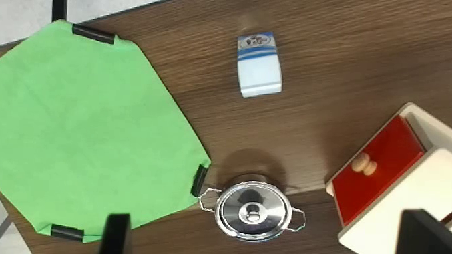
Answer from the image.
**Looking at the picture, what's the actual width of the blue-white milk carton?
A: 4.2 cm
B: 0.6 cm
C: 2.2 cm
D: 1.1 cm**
A: 4.2 cm

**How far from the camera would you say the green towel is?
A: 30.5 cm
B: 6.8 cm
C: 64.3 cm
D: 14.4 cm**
C: 64.3 cm

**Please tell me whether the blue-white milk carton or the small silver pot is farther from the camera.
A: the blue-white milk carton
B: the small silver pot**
B: the small silver pot

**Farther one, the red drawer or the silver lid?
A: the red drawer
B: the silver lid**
B: the silver lid

